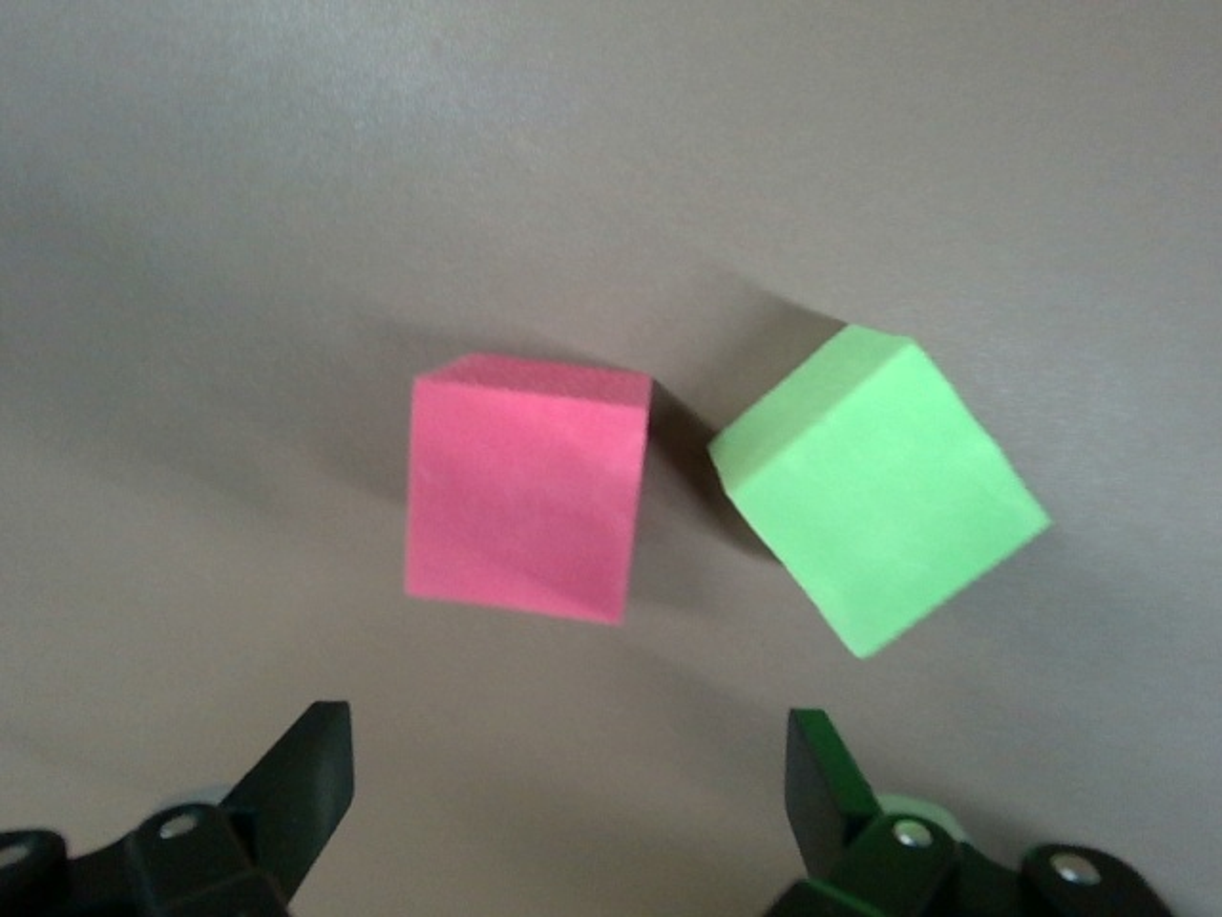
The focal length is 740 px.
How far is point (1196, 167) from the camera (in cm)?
21.8
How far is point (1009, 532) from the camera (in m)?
0.187
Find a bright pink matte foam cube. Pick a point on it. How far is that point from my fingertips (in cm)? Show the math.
Where the fingertips would meet: pixel (570, 746), depth ~ 16.4 cm
Bright pink matte foam cube: pixel (527, 447), depth ~ 18.9 cm
Forward = object depth - fingertip depth = 18.9 - 16.4 = 2.5 cm
Right of the fingertips ~ -1.2 cm
Down from the fingertips ~ -6.7 cm
Straight-line distance = sqrt(forward**2 + right**2 + down**2) = sqrt(2.5**2 + (-1.2)**2 + (-6.7)**2) = 7.3 cm
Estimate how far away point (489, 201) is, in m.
0.231
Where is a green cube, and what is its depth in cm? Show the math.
Position in the image: (863, 472)
Edges: (777, 557), (967, 411)
Span in pixels = sqrt((967 - 777)**2 + (557 - 411)**2) = 240 px
Real span ~ 5.9 cm
Distance from the camera = focal length * real span / span in pixels = 740 * 5.9 / 240 = 18.2 cm
